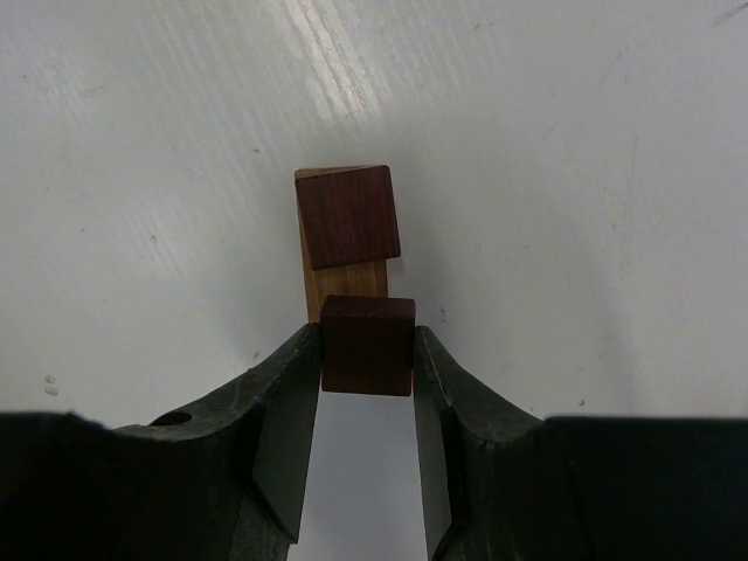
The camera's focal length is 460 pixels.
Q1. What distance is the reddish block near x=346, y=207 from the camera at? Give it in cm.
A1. 14.4cm

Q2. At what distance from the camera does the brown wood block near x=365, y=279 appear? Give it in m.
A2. 0.162m

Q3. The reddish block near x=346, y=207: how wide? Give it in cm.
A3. 2.9cm

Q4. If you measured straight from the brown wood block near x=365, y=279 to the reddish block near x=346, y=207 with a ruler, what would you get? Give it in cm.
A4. 3.0cm

